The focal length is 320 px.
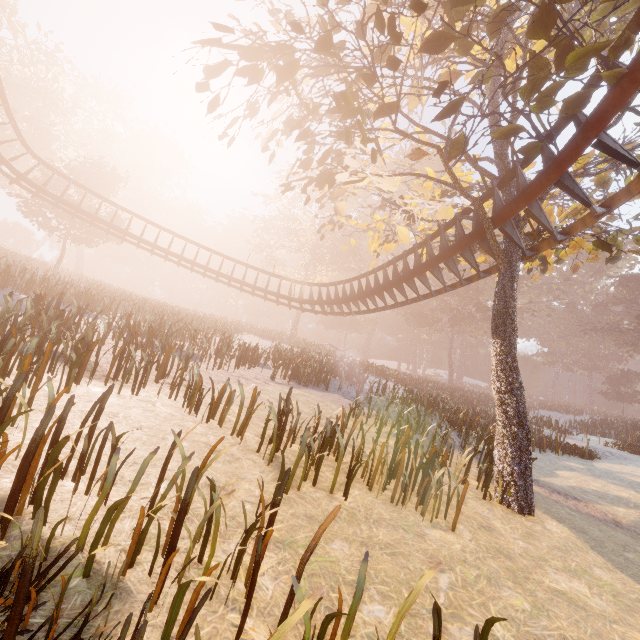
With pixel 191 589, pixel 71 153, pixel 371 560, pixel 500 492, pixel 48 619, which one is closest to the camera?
pixel 48 619

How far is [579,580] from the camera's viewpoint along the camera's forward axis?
507 cm

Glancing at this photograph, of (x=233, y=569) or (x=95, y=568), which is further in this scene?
(x=233, y=569)

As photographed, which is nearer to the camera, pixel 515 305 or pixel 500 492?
pixel 500 492

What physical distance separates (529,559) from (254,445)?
16.7 ft

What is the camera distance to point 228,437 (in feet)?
20.8

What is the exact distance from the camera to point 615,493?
36.2 feet

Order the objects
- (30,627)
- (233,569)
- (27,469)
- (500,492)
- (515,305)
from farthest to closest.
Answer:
(515,305) → (500,492) → (233,569) → (27,469) → (30,627)

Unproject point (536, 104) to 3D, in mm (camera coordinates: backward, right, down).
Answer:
(-5699, 3856, -3838)

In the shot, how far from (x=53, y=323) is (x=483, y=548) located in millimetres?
9420

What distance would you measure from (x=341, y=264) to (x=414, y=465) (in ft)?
117

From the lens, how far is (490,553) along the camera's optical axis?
5078 mm

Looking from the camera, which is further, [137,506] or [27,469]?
[137,506]

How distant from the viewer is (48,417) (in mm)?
2809

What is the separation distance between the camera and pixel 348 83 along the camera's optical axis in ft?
24.1

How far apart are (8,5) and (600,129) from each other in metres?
55.5

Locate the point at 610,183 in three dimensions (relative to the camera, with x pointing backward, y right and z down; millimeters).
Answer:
(-10844, 9844, -4626)

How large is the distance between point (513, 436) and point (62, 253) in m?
36.2

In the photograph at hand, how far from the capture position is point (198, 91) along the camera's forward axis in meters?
7.26

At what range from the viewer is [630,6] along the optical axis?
31.1 feet

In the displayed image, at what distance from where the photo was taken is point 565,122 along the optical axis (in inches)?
272

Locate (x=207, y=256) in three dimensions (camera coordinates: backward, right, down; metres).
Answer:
(-75.19, -26.43, -14.92)

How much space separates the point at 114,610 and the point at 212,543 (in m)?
0.78
